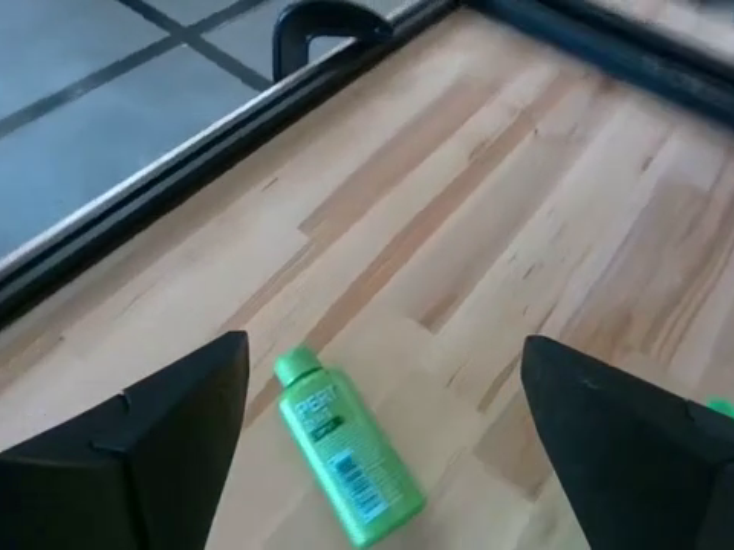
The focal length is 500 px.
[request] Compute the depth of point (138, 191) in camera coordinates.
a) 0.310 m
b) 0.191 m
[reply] a) 0.310 m
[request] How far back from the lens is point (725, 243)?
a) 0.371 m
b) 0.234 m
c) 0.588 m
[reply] a) 0.371 m
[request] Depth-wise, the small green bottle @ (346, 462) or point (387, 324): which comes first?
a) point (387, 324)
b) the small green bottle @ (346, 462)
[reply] b) the small green bottle @ (346, 462)
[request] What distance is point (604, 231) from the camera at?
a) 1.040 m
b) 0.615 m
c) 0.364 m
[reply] c) 0.364 m
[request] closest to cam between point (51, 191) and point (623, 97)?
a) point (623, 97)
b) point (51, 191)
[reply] a) point (623, 97)
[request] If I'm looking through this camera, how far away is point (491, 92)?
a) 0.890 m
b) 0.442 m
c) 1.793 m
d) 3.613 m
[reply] b) 0.442 m
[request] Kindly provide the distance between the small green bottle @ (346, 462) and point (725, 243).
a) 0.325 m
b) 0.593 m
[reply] a) 0.325 m
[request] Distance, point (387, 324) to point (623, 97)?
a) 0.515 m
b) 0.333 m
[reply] b) 0.333 m
